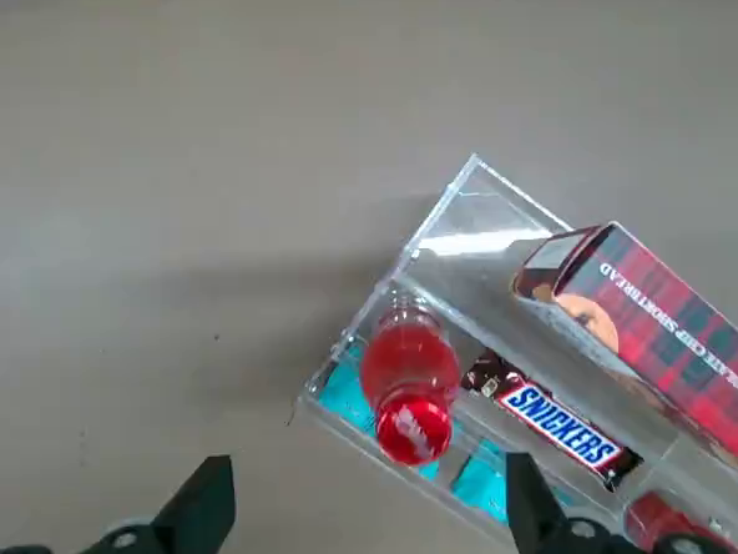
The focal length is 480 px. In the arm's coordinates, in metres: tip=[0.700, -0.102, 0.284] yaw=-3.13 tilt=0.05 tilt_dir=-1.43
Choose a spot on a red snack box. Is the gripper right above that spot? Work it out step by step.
Red snack box: at (660, 325)
Spot straight below the gripper: (376, 440)
Error right in the image ~ 0.112 m
Error up in the image ~ 0.037 m
Image right, in the arm's axes = (cos(yaw), sin(yaw)) = (cos(-3.13), sin(-3.13)) = (-1.000, -0.012)
Image up, in the arm's axes = (-sin(yaw), cos(yaw)) = (0.012, -1.000)
Move = error right * image right + error up * image up = 0.112 * (-1.000, -0.012) + 0.037 * (0.012, -1.000) = (-0.112, -0.038) m
New position = tip + move = (0.700, -0.102) + (-0.112, -0.038) = (0.588, -0.140) m
Distance to move = sqrt((-0.112)**2 + (-0.038)**2) = 0.118 m
Lined up (within 0.02 m)? 0.118 >= 0.02, so no
